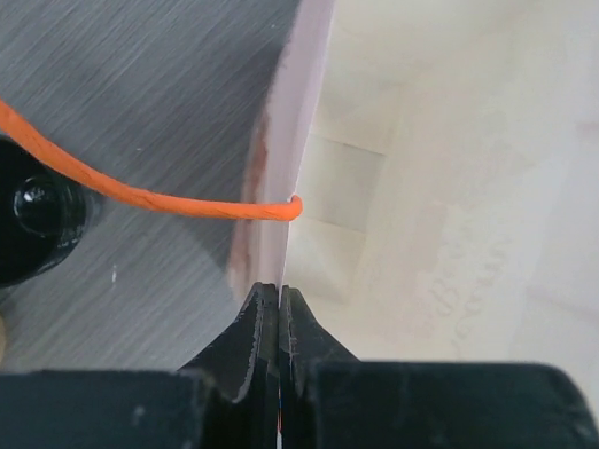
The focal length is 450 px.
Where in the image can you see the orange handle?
(149, 194)

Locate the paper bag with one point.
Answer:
(458, 222)

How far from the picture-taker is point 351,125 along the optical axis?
26.9 centimetres

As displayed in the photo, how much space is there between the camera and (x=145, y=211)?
1.259 feet

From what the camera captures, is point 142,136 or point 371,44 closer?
point 371,44

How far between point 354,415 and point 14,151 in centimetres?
31.7

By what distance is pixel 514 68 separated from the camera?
0.208 m

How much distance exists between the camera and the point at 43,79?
1.189ft

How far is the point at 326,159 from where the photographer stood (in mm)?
271

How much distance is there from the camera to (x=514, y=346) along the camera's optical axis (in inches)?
7.55

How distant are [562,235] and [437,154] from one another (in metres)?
0.081

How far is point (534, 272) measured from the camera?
191mm

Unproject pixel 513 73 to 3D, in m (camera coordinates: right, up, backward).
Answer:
(0.097, 0.069, -0.208)

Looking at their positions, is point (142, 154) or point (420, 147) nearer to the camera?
point (420, 147)

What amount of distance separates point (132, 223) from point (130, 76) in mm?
124

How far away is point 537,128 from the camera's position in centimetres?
19.9

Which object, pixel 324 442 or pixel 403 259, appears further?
pixel 403 259

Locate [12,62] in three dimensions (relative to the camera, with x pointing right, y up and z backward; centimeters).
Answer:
(-23.3, 13.1, -35.8)

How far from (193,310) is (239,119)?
0.173 metres
